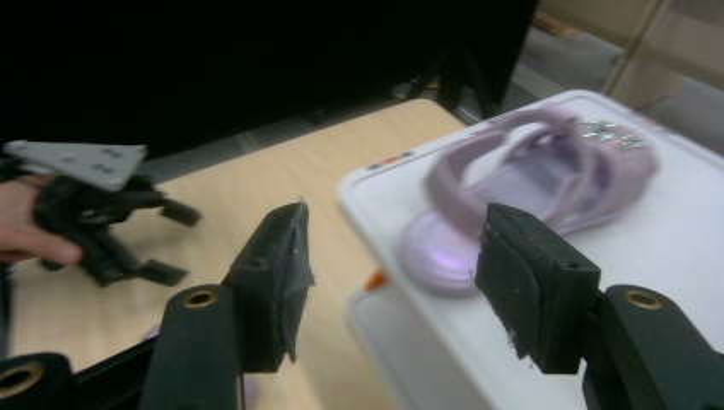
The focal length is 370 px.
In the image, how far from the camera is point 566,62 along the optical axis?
78.12 inches

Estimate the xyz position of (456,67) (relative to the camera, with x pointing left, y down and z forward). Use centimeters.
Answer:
(-40.0, -57.8, 155.6)

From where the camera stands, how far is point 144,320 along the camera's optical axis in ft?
1.177

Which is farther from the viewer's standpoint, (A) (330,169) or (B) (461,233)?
(A) (330,169)

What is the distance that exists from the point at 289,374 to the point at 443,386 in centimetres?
13.3

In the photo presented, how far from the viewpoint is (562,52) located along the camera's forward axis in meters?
2.066

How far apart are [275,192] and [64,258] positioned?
0.748ft

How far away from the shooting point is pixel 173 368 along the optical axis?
5.1cm

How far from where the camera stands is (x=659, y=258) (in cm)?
20.8

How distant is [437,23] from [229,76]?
87.1cm

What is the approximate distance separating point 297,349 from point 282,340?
29.0 cm

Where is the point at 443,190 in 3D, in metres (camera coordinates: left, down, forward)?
(-0.036, -0.006, 0.162)

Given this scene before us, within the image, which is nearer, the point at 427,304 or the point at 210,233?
the point at 427,304

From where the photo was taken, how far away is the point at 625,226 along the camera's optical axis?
0.224 metres

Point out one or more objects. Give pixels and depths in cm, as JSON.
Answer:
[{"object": "white box", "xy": [683, 248], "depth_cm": 21.4}]

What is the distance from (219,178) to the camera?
0.493m

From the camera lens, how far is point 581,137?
16.7 centimetres
